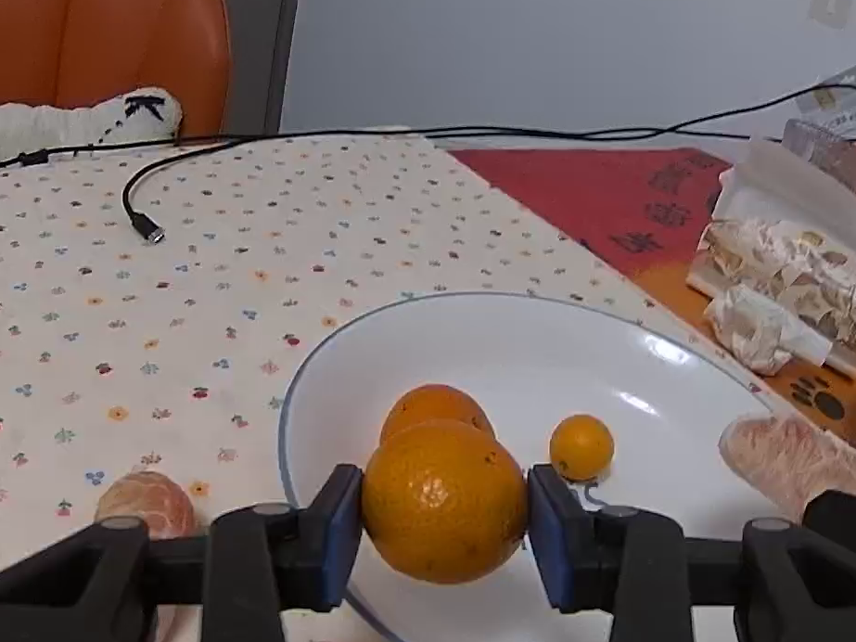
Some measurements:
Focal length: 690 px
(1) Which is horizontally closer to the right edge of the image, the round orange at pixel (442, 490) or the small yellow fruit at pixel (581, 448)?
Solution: The small yellow fruit
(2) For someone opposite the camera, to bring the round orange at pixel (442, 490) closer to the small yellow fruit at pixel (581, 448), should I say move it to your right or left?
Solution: Left
